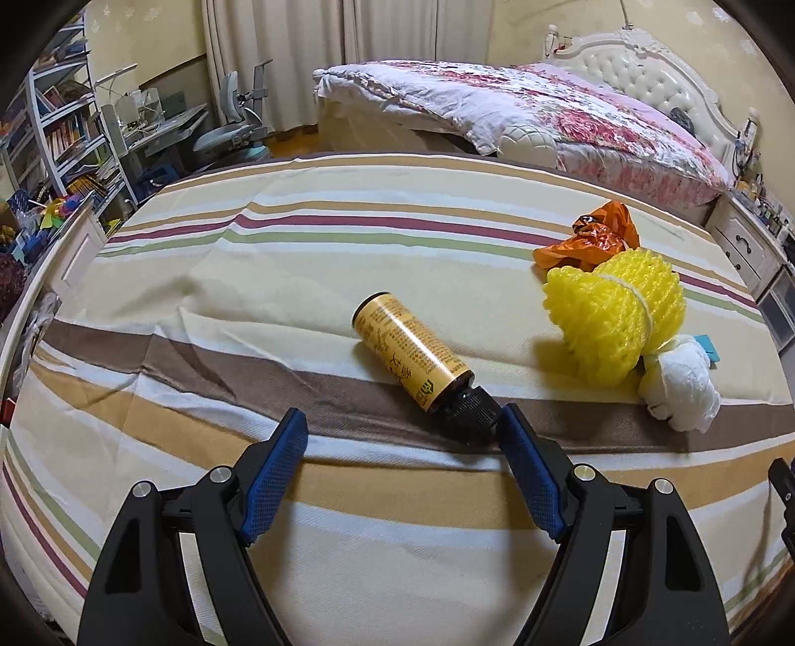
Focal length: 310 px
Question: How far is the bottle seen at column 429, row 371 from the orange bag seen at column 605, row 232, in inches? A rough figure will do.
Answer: Roughly 5 inches in a straight line.

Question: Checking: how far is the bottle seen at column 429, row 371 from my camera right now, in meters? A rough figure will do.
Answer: It's about 0.11 meters away.

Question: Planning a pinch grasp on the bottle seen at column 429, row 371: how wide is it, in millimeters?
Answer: Probably around 23 millimeters.

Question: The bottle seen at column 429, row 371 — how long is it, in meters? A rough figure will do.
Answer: Around 0.08 meters, longest side.

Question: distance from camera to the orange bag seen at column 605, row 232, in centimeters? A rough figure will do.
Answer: 14 centimeters, roughly.

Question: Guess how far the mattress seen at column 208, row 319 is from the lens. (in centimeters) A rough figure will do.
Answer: It's about 15 centimeters away.

